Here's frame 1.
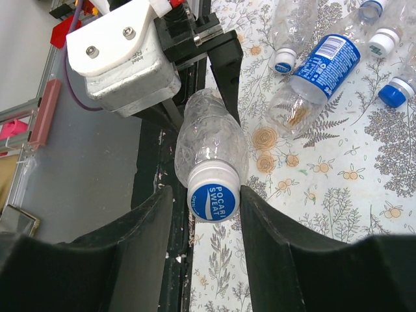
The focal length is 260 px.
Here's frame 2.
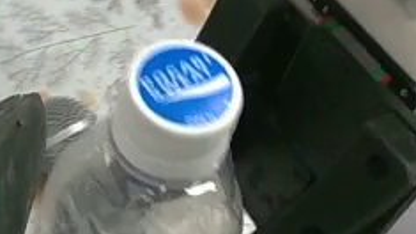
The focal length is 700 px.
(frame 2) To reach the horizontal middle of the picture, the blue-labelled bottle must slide right.
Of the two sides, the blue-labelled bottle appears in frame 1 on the right.
